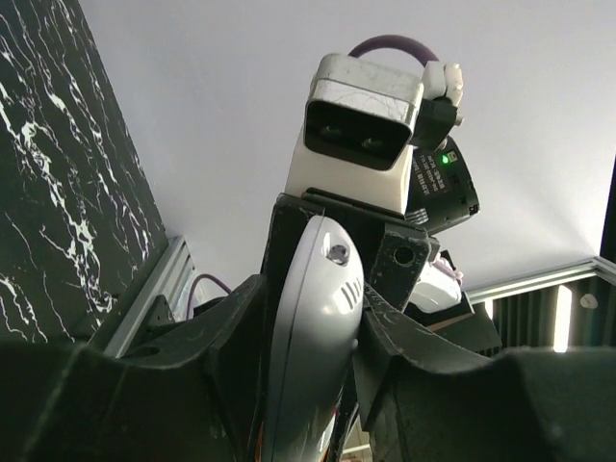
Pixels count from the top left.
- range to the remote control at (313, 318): 0.09 meters
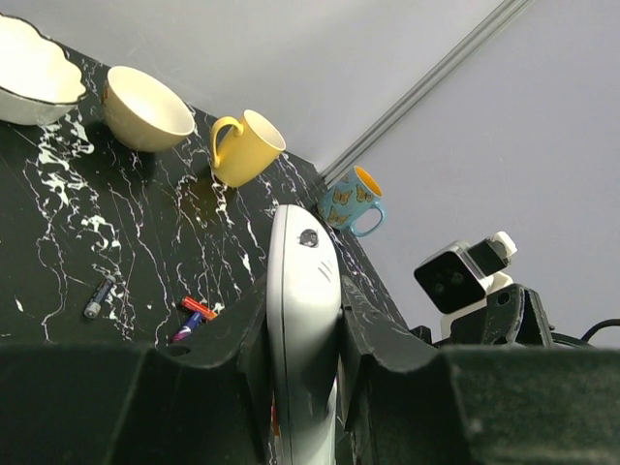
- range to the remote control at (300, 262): 0.09 meters
